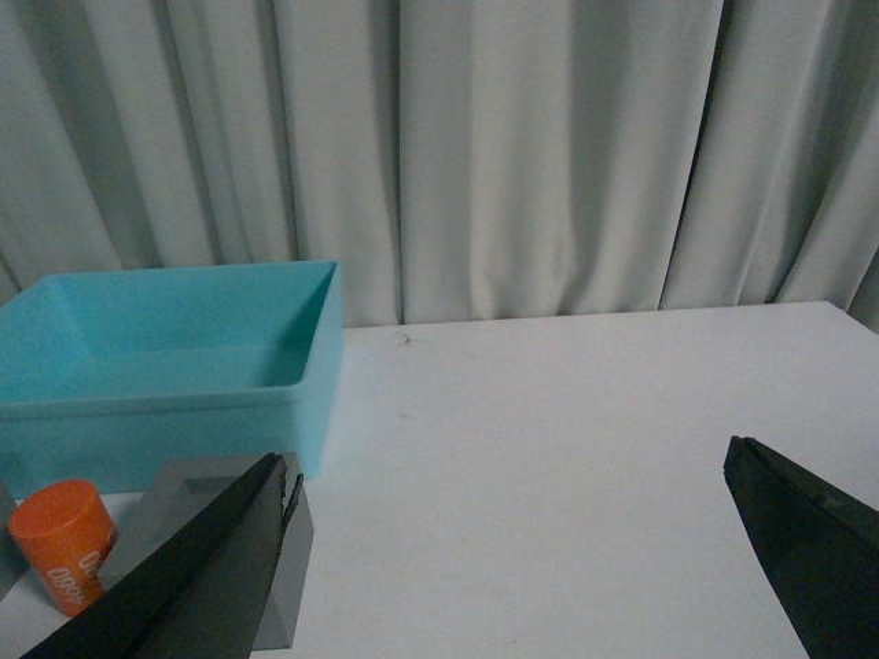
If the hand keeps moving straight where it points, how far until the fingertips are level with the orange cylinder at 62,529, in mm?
Roughly 148 mm.

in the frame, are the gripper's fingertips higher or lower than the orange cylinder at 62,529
Higher.

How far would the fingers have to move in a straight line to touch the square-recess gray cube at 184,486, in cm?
Roughly 31.9 cm.

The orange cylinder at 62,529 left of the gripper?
Yes.

